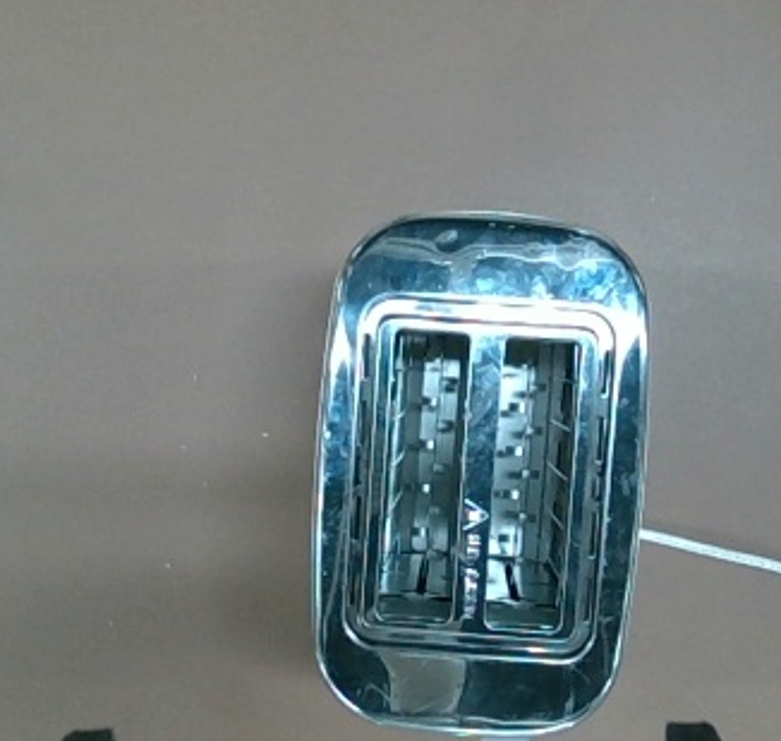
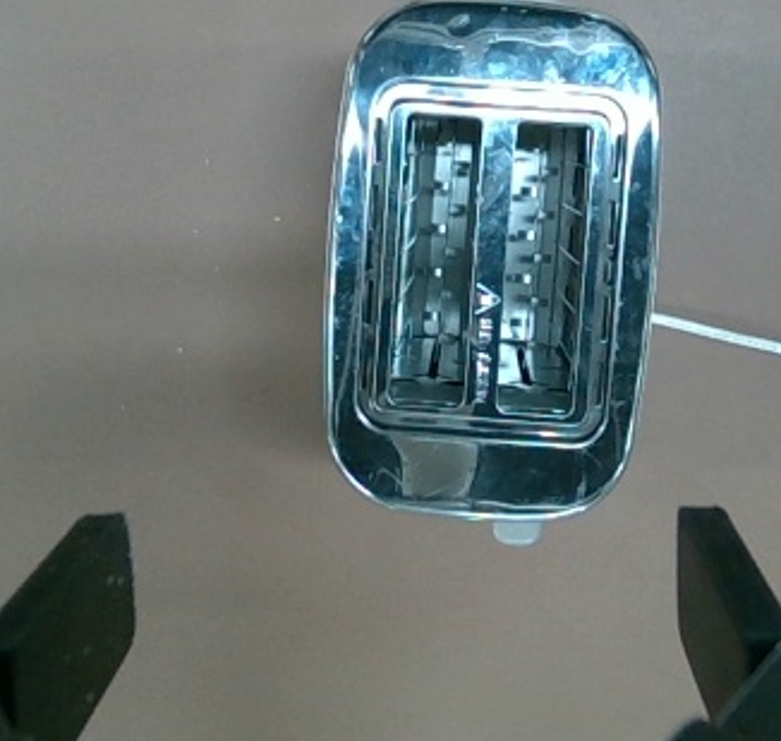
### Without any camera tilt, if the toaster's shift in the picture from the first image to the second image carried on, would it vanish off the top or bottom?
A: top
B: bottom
A

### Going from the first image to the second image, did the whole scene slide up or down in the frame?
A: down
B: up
B

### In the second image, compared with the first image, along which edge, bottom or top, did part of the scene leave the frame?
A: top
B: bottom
A

